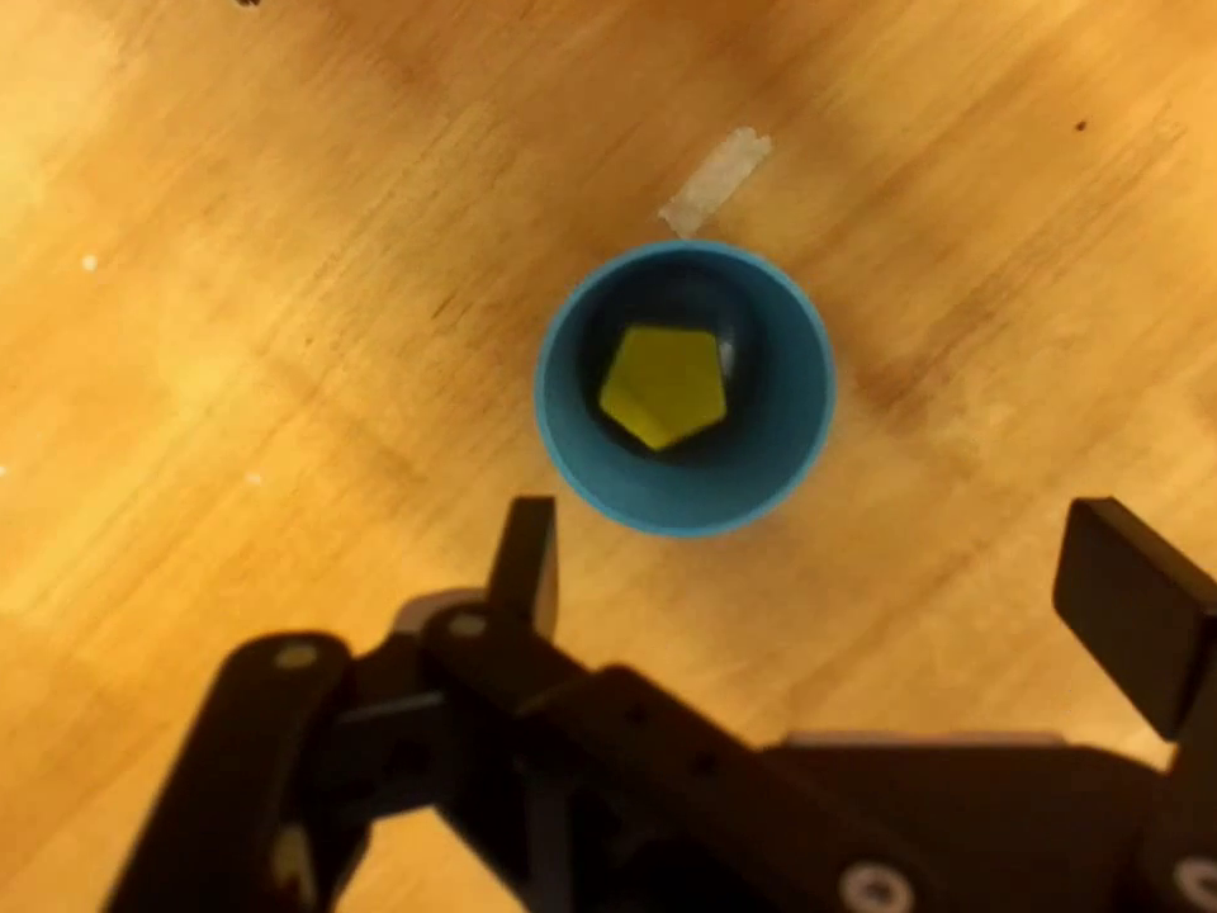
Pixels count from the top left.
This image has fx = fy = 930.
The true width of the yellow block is 40 millimeters.
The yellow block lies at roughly 298 millimeters from the camera.
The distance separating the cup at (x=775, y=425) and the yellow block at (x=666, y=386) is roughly 43 millimeters.
